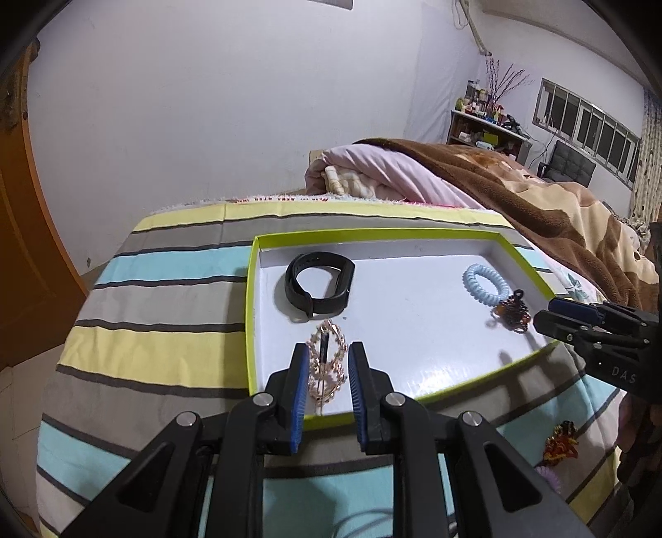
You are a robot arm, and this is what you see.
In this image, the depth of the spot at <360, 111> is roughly 123.1 centimeters.
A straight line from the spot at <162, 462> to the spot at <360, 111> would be 160.3 centimeters long.
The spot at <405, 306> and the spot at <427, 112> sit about 202.0 centimeters from each other.
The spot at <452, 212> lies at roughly 34.2 centimeters from the camera.
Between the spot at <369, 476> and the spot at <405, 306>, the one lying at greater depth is the spot at <405, 306>.
